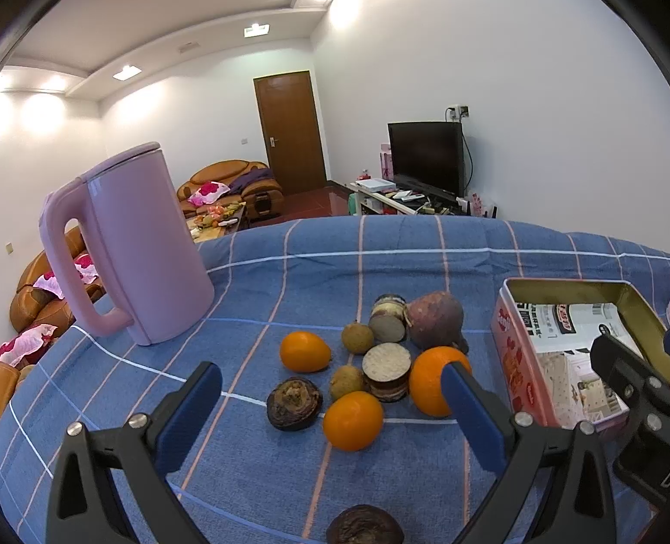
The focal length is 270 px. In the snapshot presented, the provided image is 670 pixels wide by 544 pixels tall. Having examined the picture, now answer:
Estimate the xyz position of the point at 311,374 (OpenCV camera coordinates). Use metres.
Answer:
(-0.019, 0.082, 0.201)

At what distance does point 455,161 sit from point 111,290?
5.152 feet

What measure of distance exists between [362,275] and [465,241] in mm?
120

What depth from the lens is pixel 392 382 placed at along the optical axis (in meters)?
0.16

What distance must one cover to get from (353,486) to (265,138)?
14.224 feet

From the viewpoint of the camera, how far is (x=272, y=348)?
22.9cm

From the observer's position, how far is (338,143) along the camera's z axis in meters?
3.47

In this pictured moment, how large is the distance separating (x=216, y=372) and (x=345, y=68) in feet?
11.23

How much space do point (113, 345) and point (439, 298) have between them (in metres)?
0.38

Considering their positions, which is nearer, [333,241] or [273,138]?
[333,241]

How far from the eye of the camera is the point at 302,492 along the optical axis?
116 millimetres

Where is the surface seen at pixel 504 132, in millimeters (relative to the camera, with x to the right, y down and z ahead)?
(883, -747, 1033)

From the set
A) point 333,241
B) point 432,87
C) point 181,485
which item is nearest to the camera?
point 181,485

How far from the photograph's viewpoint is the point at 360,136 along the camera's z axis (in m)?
2.75

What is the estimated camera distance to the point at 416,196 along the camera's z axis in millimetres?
1679

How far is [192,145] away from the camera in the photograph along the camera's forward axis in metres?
3.29

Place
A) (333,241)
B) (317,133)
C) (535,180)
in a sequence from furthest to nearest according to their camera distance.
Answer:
(317,133) > (535,180) > (333,241)

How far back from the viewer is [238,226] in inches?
66.86

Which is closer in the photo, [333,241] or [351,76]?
[333,241]

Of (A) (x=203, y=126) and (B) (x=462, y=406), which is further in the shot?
(A) (x=203, y=126)

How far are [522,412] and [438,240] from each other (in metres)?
0.23

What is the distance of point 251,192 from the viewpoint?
9.803 ft

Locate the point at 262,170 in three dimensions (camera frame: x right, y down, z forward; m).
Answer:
(-0.970, -1.375, 3.290)
